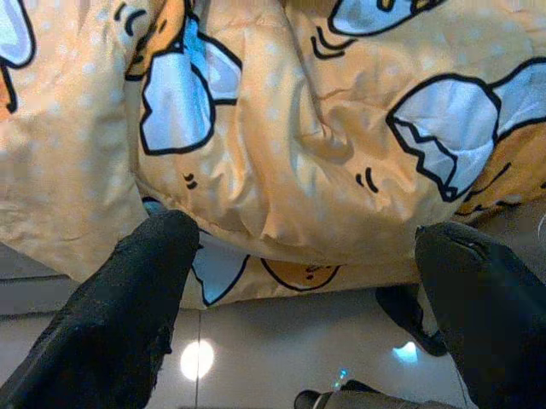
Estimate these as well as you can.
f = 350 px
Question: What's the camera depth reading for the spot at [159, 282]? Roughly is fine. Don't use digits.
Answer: seventy-five millimetres

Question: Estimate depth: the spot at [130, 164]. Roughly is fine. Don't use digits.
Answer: three hundred thirty-six millimetres

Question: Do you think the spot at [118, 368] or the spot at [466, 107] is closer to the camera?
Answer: the spot at [118, 368]

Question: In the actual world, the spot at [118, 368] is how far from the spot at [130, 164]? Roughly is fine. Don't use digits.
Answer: three hundred five millimetres

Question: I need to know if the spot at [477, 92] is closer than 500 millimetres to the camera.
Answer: yes

